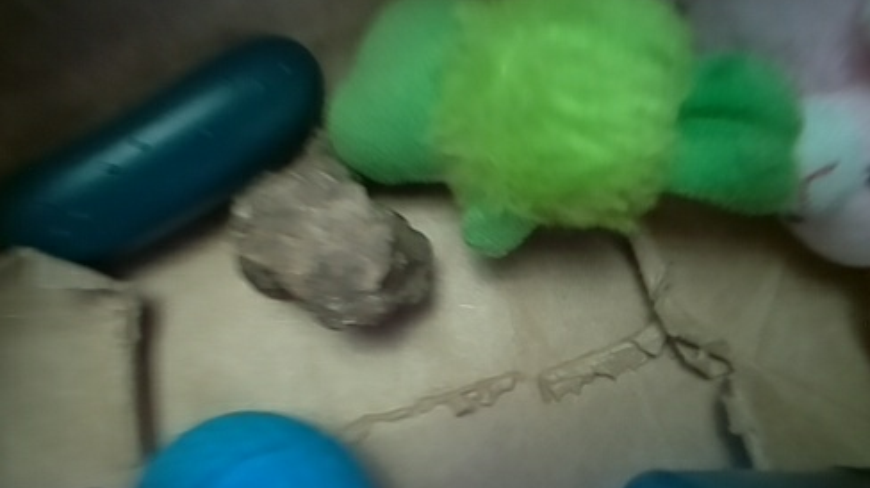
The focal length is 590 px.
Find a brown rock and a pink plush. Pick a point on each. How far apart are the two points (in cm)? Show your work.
Brown rock: at (337, 239), depth ≈ 9.6 cm
Pink plush: at (840, 86), depth ≈ 8.3 cm
Offset in the image plane ≈ 8.0 cm
Depth offset = 9.6 - 8.3 = 1.3 cm
Straight-line distance = √(offset in the image plane² + depth offset²) = √(8.0² + 1.3²) = 8.1 cm
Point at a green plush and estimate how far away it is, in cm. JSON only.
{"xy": [571, 97], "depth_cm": 7.8}
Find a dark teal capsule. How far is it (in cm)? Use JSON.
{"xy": [164, 148], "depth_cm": 10.6}
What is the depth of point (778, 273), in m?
0.112
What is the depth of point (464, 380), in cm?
11.6
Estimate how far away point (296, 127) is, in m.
0.113
